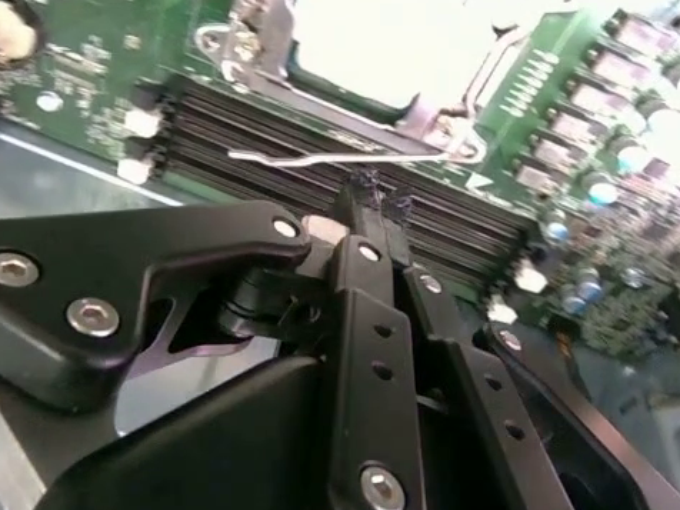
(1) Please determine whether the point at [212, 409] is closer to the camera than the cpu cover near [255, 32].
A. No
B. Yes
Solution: B
